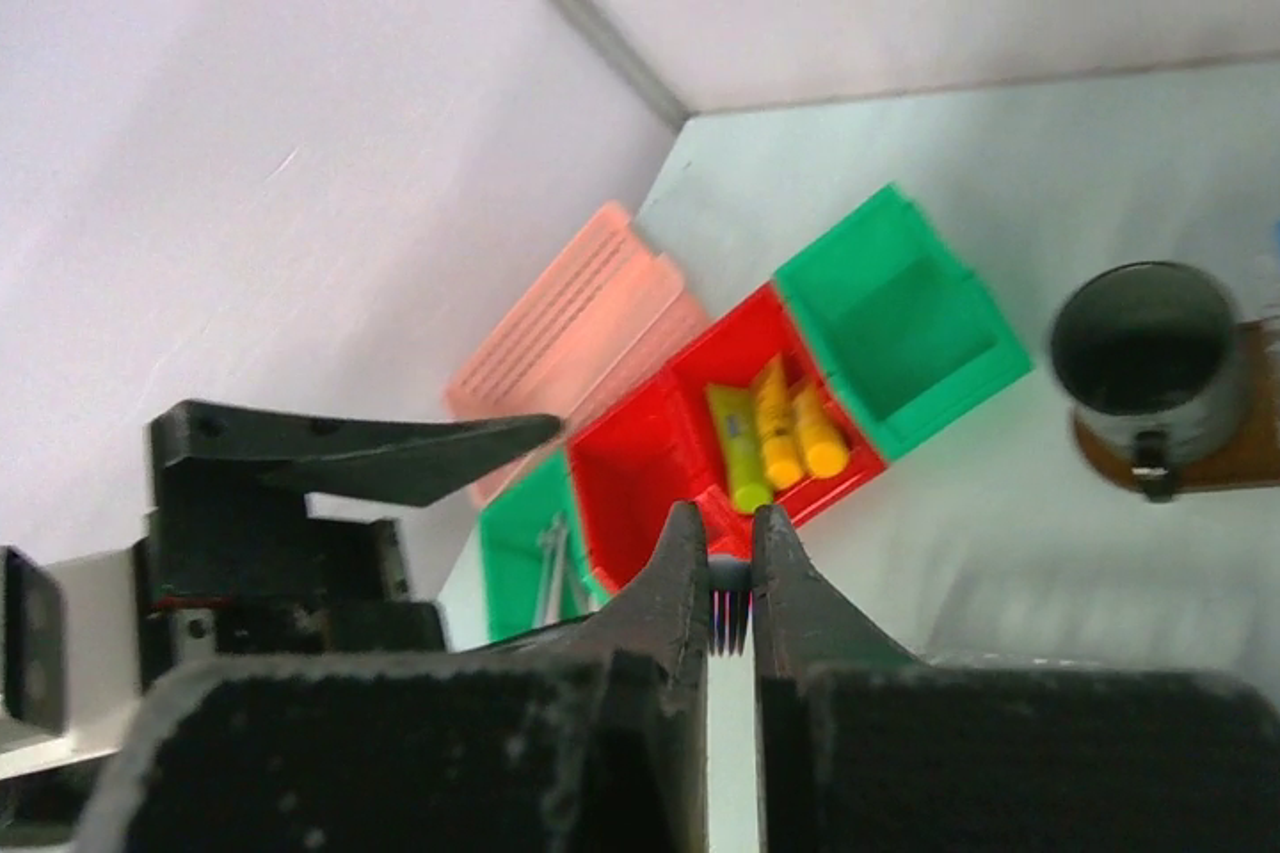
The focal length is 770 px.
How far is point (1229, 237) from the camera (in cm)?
49.9
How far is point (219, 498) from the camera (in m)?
0.247
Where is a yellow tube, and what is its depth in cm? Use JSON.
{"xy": [770, 386], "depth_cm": 63.5}
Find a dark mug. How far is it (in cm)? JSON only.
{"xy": [1147, 356], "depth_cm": 44.8}
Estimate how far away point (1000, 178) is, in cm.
63.1
